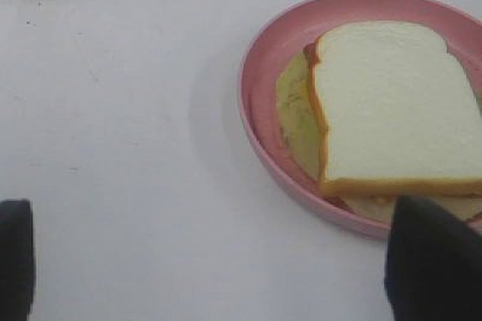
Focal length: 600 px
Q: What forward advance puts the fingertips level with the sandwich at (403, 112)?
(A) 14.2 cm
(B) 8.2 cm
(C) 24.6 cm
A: C
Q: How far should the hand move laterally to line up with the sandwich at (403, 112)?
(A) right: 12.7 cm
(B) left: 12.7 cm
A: A
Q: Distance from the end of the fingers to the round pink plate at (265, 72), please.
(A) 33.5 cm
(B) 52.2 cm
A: A
